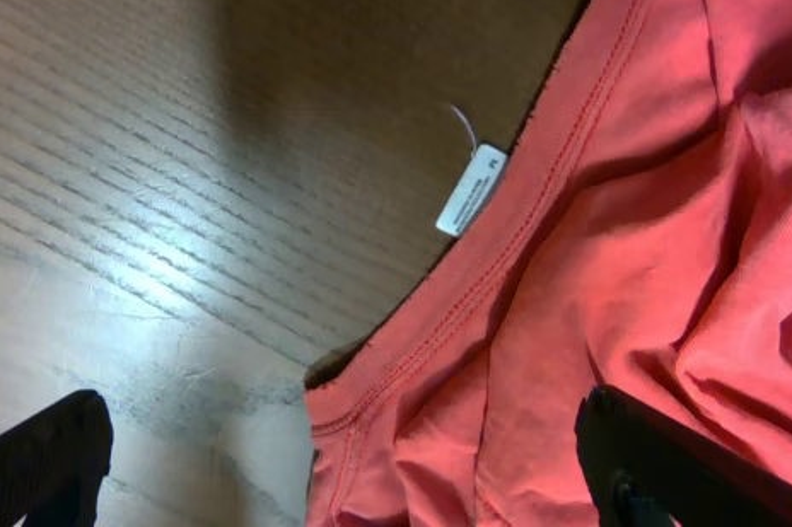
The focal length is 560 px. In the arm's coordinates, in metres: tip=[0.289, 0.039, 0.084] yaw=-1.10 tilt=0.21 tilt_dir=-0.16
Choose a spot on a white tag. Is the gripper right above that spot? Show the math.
White tag: pixel (480, 178)
Where the gripper would land: (307, 242)
Error right in the picture ≈ 0.057 m
Error up in the picture ≈ 0.022 m
Picture right, in the arm's axes = (cos(yaw), sin(yaw)) = (cos(-1.10), sin(-1.10)) = (0.454, -0.891)
Picture up, in the arm's axes = (-sin(yaw), cos(yaw)) = (0.891, 0.454)
Move = error right × picture right + error up × picture up = 0.057 × (0.454, -0.891) + 0.022 × (0.891, 0.454) = (0.045, -0.041) m
New position = tip + move = (0.289, 0.039) + (0.045, -0.041) = (0.334, -0.002) m
Length of the move = √(0.045² + (-0.041)²) = 0.061 m
Lined up (within 0.02 m)? 0.061 ≥ 0.02, so no
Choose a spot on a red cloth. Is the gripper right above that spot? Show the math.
Red cloth: pixel (658, 270)
Where the gripper would land: (307, 242)
Error right in the picture ≈ 0.106 m
Error up in the picture ≈ -0.003 m
Picture right, in the arm's axes = (cos(yaw), sin(yaw)) = (cos(-1.10), sin(-1.10)) = (0.454, -0.891)
Picture up, in the arm's axes = (-sin(yaw), cos(yaw)) = (0.891, 0.454)
Move = error right × picture right + error up × picture up = 0.106 × (0.454, -0.891) + (-0.003) × (0.891, 0.454) = (0.045, -0.096) m
New position = tip + move = (0.289, 0.039) + (0.045, -0.096) = (0.334, -0.057) m
Length of the move = √(0.045² + (-0.096)²) = 0.106 m
Lined up (within 0.02 m)? 0.106 ≥ 0.02, so no
